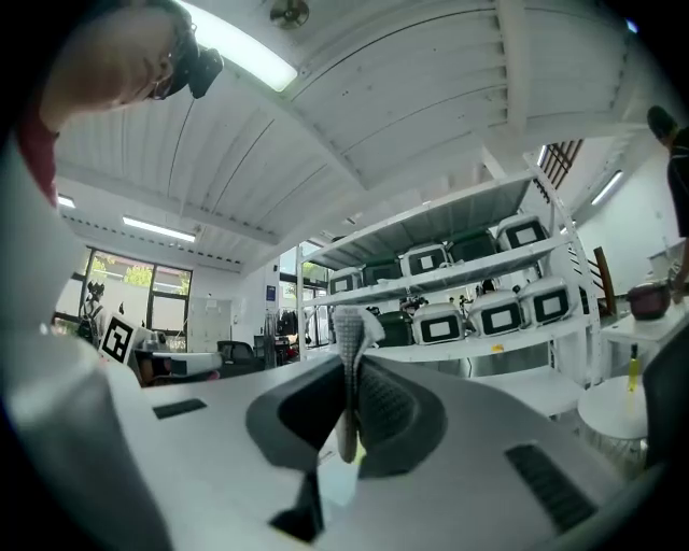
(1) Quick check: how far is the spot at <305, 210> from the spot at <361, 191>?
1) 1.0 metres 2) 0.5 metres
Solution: 1)
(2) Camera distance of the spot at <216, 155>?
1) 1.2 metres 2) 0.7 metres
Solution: 1)
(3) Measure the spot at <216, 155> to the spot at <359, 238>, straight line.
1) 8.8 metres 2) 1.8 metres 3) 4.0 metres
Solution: 2)
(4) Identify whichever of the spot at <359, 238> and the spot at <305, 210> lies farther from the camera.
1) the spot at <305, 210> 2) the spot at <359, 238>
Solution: 1)
